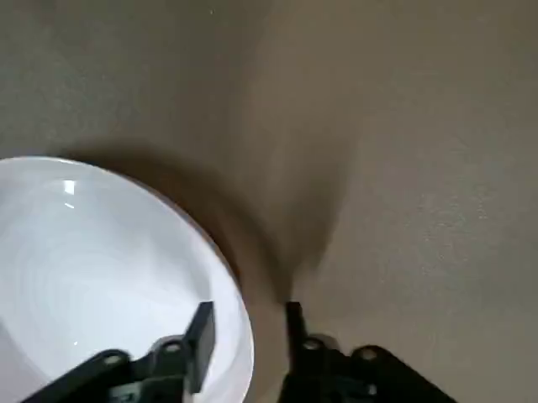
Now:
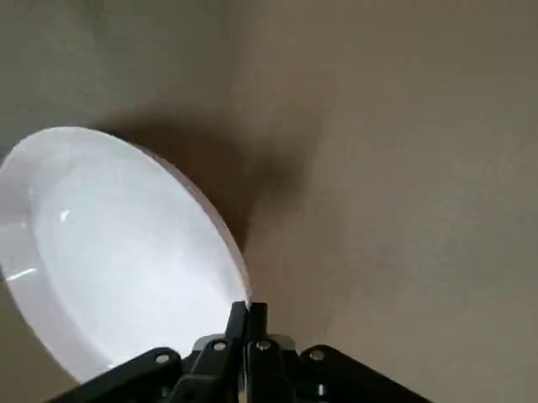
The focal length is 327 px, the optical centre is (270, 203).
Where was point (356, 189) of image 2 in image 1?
[364, 199]
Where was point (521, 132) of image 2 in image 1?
out of view
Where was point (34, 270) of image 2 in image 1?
out of view
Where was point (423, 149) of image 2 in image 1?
[444, 149]
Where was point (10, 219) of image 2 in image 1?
out of view
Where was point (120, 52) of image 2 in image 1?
[74, 36]
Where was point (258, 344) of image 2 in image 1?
on the gripper
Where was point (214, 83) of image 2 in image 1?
[190, 73]
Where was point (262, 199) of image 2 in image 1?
[250, 213]
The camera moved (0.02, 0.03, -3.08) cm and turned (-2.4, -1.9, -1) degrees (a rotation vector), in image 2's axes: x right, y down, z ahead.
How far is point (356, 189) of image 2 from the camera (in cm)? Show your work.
In image 1: (364, 199)
Lens distortion: small
Without the rotation = (364, 199) rotated by (2.4, 1.9, 1) degrees = (376, 187)
Parallax in x = 376 - 356 = 20 px
Pixels from centre = 376 - 270 = 106 px
Depth = (focal length · move right - pixels from centre · move ahead) / parallax = (327 · 0.02 - 106 · (-3.08)) / 20 = (6.54 - (-326.48)) / 20 = 333.02 / 20 = 16.7 cm
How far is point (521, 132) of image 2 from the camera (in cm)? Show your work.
In image 1: out of view, so can't triangulate
Estimated depth ≈ 14.7 cm
